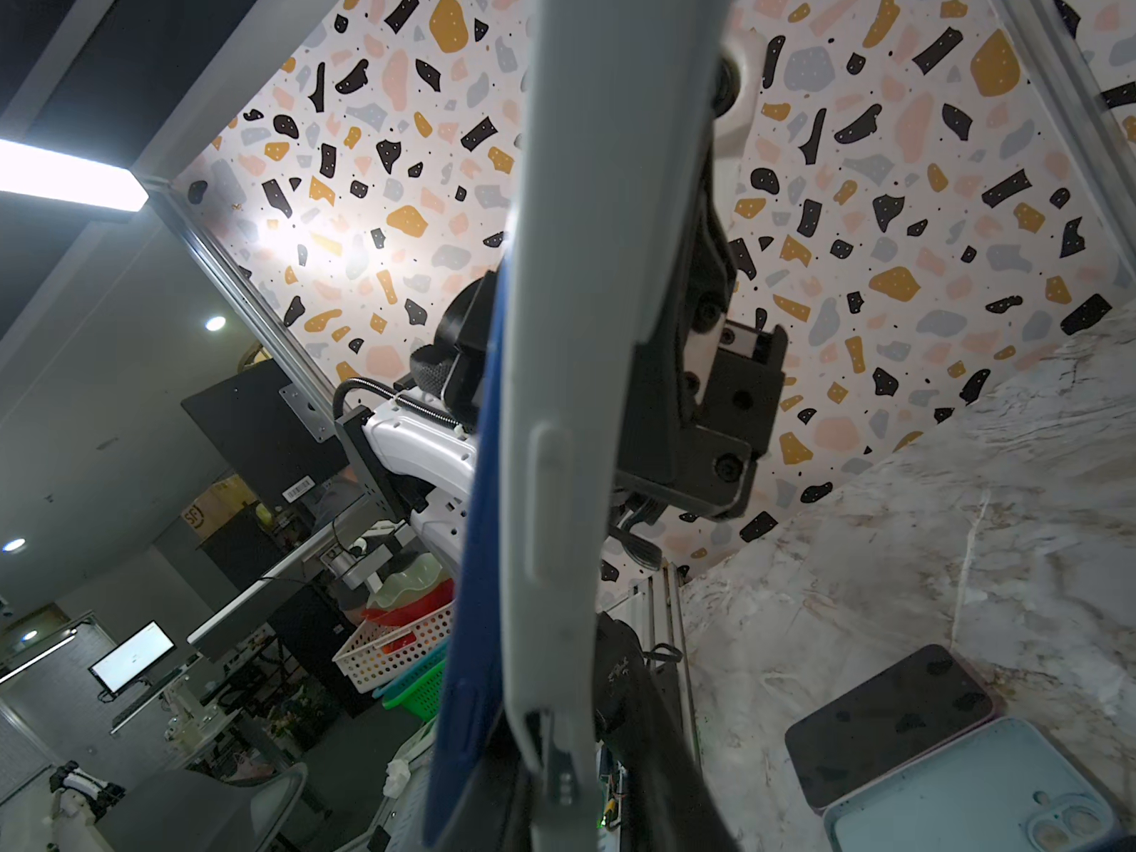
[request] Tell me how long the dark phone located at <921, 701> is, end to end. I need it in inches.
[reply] 5.8 in
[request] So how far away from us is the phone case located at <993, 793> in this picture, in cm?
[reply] 29.3 cm
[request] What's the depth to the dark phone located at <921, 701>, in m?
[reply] 0.358 m
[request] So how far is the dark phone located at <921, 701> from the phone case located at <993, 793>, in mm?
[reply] 67 mm
